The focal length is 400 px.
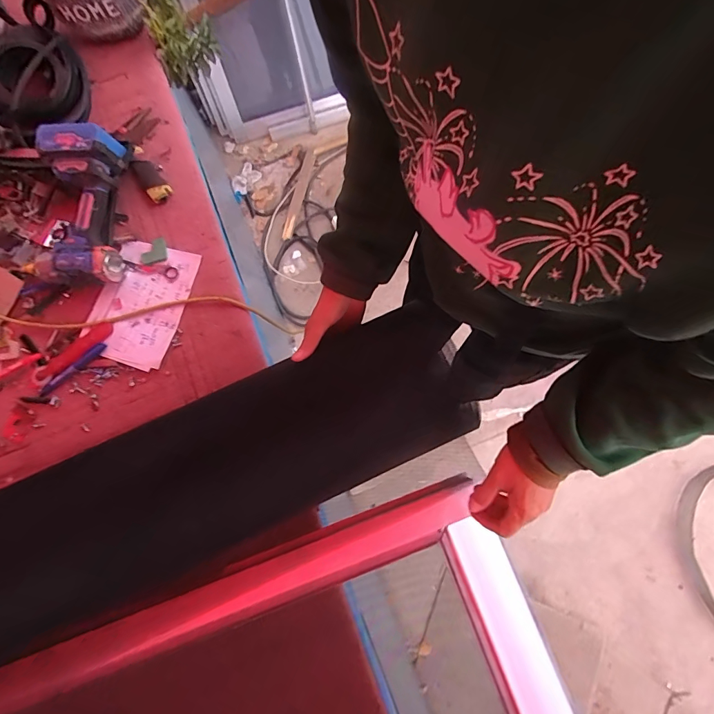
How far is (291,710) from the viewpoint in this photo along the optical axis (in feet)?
1.855

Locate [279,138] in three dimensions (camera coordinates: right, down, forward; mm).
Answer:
(-309, -868, 1584)

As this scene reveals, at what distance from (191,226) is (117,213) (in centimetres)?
13.2

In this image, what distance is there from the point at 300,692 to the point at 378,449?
1.237ft

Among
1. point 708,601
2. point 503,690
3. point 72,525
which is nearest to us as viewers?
point 72,525

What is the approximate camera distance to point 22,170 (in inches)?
28.49

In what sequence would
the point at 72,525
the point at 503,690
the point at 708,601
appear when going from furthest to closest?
the point at 708,601, the point at 503,690, the point at 72,525

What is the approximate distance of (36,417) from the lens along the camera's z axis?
0.651 metres

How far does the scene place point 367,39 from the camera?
0.254 m

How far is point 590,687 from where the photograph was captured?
3.723 ft

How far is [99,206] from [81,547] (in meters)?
0.525

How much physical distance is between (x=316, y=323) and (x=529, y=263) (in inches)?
12.79

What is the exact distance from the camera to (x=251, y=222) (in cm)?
149.9

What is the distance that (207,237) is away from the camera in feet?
2.336

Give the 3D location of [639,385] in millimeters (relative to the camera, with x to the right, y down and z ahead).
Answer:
(248, 25, 350)

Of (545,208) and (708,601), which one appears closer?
(545,208)

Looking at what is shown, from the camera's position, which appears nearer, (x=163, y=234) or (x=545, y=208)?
(x=545, y=208)

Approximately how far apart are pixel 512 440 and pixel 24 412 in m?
0.746

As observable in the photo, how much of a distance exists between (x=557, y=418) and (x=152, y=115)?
2.836 feet

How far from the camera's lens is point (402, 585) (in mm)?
1213

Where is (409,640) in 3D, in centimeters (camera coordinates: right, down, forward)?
(15.7, 84.1, 118.2)

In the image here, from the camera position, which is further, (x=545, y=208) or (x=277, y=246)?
(x=277, y=246)

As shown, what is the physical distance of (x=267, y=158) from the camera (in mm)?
1574
